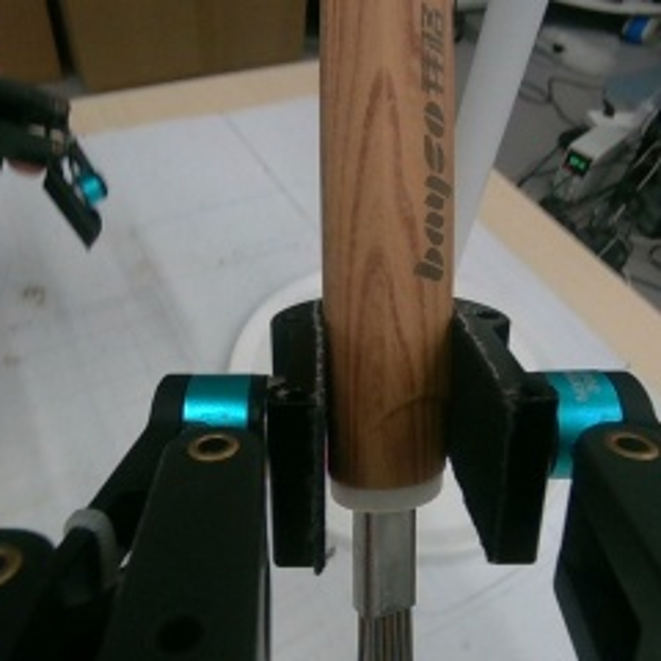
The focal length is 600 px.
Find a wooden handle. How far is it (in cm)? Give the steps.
Location: (389, 84)
Endpoints: (323, 245), (450, 245)
Span in pixels = 450 - 323 = 127 px
Actual span ≈ 1.9 cm
Depth = focal length * actual span / span in pixels = 600 * 1.9 / 127 = 9.0 cm
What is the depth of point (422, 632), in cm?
27.8
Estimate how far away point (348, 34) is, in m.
0.09
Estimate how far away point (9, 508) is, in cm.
29.8
